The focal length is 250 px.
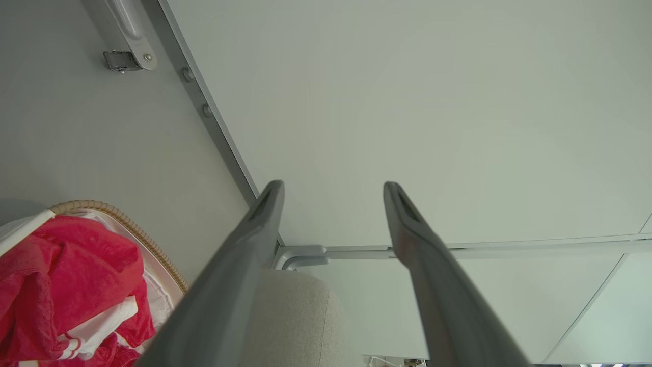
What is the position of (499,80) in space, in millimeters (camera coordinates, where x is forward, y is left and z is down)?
(495, -352, -192)

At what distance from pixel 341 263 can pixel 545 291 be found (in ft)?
2.587

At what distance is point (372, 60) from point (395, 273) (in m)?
0.792

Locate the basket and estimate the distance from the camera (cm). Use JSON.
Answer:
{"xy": [127, 224], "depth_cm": 32.6}

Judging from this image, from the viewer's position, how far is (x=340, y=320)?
607mm

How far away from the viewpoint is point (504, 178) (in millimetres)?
639

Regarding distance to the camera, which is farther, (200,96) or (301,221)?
(301,221)

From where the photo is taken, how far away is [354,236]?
86.8 centimetres

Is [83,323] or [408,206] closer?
[408,206]

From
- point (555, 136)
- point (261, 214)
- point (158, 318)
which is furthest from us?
point (555, 136)

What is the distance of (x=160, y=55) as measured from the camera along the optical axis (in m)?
0.569

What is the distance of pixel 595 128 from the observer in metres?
0.509

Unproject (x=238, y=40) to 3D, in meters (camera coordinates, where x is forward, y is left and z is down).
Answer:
(0.530, 0.193, -0.292)

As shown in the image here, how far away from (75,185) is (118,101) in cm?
18.2

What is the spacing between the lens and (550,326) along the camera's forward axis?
1052mm

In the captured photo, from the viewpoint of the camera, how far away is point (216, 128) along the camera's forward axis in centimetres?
74.8

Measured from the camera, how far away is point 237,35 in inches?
20.68

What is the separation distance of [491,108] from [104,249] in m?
0.720
